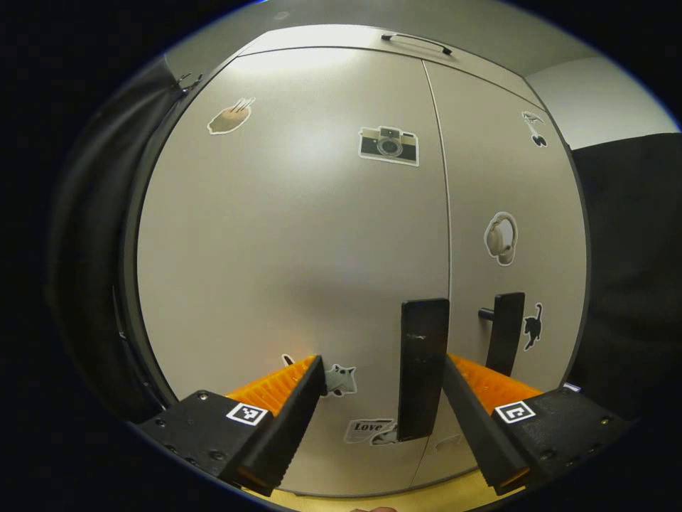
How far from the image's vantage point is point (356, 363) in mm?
154

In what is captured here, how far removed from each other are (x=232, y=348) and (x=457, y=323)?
0.596 ft

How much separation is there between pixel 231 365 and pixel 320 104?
26.4 cm

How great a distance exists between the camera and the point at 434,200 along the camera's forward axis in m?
0.166

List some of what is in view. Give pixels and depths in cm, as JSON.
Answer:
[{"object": "black cat sticker", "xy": [532, 326], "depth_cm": 16.3}]

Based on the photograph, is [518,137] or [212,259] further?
[518,137]

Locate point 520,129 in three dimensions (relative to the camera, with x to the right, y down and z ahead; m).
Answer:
(0.223, -0.195, 0.182)

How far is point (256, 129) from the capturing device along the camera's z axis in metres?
0.163

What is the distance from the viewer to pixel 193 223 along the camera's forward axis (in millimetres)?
156

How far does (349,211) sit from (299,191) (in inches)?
1.63

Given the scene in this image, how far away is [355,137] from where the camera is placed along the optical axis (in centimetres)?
16.6

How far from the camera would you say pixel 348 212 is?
0.161 metres

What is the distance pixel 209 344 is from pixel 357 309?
12.6 cm

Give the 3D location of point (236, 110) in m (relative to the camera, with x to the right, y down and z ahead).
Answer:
(-0.113, -0.160, 0.164)

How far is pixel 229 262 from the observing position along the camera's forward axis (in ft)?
0.508

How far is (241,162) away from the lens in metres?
0.161
